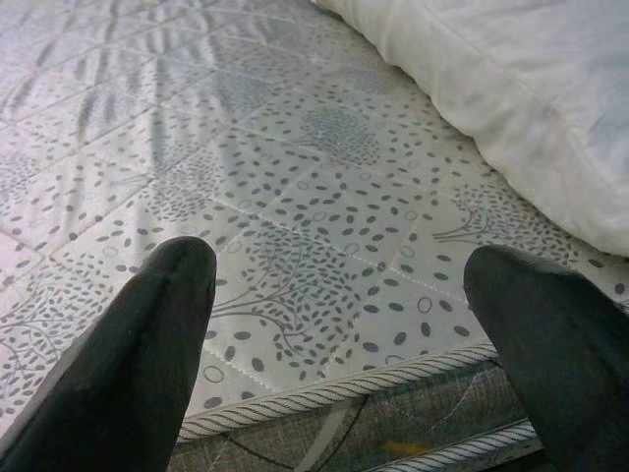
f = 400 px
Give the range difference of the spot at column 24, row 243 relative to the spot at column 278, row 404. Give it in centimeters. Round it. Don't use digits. Eight centimetres.
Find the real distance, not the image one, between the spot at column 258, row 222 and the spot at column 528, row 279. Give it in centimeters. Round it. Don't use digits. Twenty-two centimetres.
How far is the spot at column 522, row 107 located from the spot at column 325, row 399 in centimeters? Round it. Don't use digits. Twenty-one centimetres.
